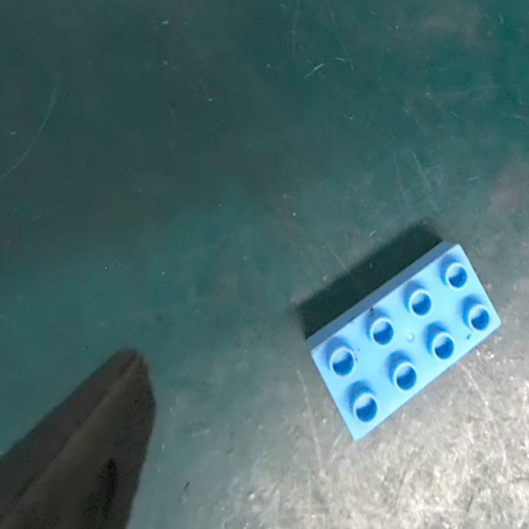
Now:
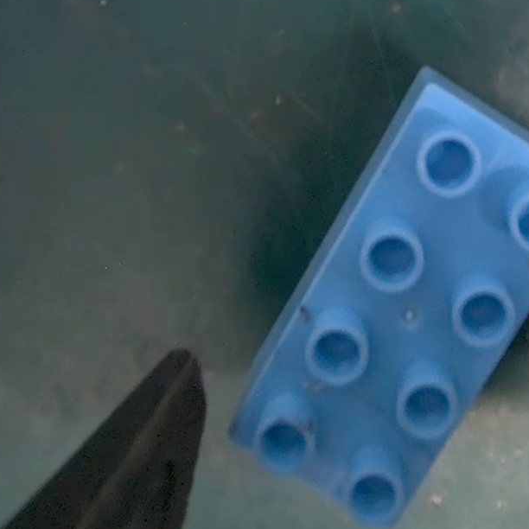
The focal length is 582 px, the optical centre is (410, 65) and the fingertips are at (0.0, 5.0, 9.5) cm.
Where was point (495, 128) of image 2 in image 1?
[473, 272]
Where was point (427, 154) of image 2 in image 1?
[450, 270]
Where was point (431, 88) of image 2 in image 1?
[456, 247]
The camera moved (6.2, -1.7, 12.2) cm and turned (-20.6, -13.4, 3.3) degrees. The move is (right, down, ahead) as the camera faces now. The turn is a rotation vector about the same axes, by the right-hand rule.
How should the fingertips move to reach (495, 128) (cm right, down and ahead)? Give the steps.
In image 1: (473, 272)
Lens distortion: small
Corrected for the turn = (473, 272) rotated by (20.6, 13.4, -3.3) degrees = (616, 51)
Shift in x = 616 - 495 = 121 px
Pixels from centre = 616 - 410 = 206 px
Depth = (focal length * move right - pixels from centre * move ahead) / shift = (582 * 6.2 - 206 * 12.2) / 121 = (3608.4 - 2513.2) / 121 = 1095.2 / 121 = 9.1 cm
Right of the camera = (x - centre x) * depth / focal length = (495 - 410) * 9.1 / 582 = 1.3 cm
Down from the camera = (y - centre y) * depth / focal length = (128 - 65) * 9.1 / 582 = 1.0 cm
From the fingertips = (right, down, depth) - fingertips = (1.3, 1.0, 9.1) - (0.0, 5.0, 9.5) = (1.3, -4.0, -0.4) cm
Is that point where the fingertips would close? no
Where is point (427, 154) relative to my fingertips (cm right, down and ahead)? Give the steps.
In image 1: (450, 270)
Lens distortion: small
Corrected for the turn = (450, 270) rotated by (20.6, 13.4, -3.3) degrees = (592, 50)
Shift in x = 592 - 427 = 165 px
Pixels from centre = 592 - 410 = 182 px
Depth = (focal length * move right - pixels from centre * move ahead) / shift = (582 * 6.2 - 182 * 12.2) / 165 = (3608.4 - 2220.4) / 165 = 1388 / 165 = 8.4 cm
Right of the camera = (x - centre x) * depth / focal length = (427 - 410) * 8.4 / 582 = 0.2 cm
Down from the camera = (y - centre y) * depth / focal length = (154 - 65) * 8.4 / 582 = 1.3 cm
From the fingertips = (right, down, depth) - fingertips = (0.2, 1.3, 8.4) - (0.0, 5.0, 9.5) = (0.2, -3.7, -1.1) cm
Is that point where the fingertips would close? no
